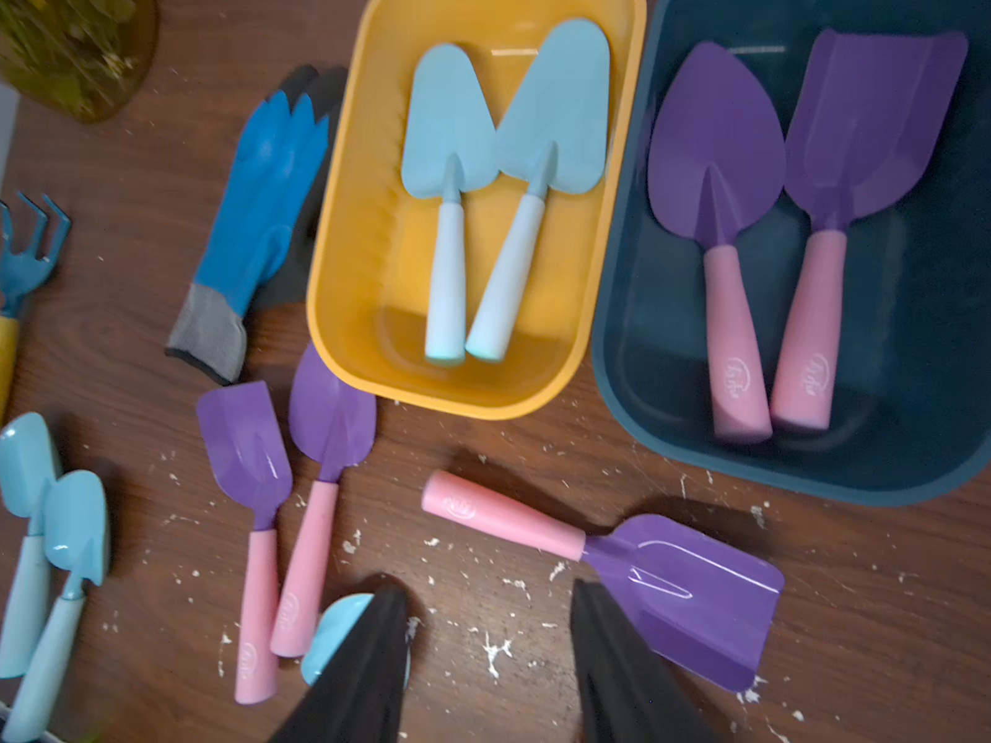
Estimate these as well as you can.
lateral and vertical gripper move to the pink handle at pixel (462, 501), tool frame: left by 0.006 m, down by 0.093 m
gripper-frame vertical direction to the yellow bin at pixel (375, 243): up
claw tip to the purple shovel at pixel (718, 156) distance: 0.263 m
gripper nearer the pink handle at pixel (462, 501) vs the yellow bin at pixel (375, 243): the pink handle
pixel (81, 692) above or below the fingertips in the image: below
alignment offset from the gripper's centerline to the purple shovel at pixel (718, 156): right by 0.140 m, up by 0.085 m
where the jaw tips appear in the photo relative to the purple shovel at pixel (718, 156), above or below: below
